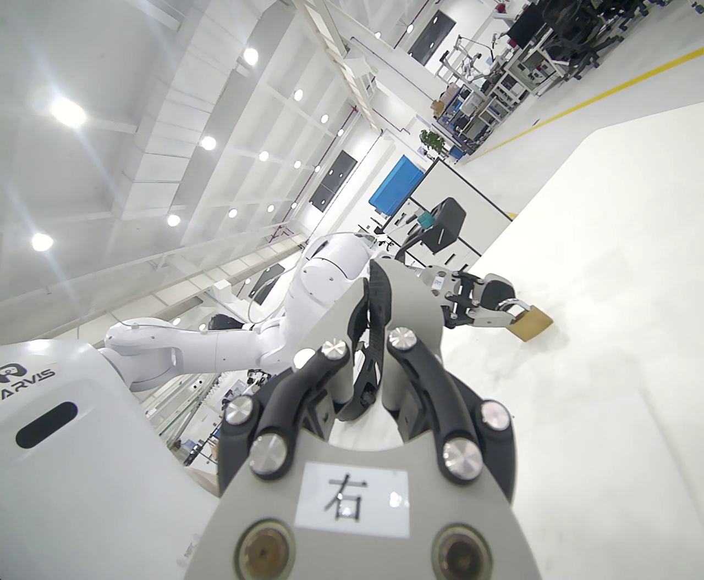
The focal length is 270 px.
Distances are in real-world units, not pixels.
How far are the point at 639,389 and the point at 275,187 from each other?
630.8cm

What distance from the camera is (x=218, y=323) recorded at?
2413 millimetres

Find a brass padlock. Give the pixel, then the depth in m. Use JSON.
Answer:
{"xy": [531, 325], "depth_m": 0.324}

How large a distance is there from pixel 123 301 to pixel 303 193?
4.160 meters

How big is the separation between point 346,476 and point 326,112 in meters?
6.676

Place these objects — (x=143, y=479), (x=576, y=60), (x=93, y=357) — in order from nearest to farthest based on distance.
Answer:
(x=143, y=479)
(x=93, y=357)
(x=576, y=60)

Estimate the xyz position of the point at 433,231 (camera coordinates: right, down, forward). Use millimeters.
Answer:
(83, -52, 287)

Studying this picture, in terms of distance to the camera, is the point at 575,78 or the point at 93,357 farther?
the point at 575,78

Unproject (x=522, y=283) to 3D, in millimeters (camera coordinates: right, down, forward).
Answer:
(263, 6, 418)

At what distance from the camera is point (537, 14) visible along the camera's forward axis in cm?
326.9

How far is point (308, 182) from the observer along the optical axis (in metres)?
6.238

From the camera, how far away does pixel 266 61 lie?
351.3 cm

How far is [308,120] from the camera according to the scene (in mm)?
5267

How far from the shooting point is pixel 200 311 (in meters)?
5.088

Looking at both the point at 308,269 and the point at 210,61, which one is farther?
the point at 210,61

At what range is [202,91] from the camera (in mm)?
3092

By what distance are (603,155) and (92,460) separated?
87.0 centimetres

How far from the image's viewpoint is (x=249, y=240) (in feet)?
19.918
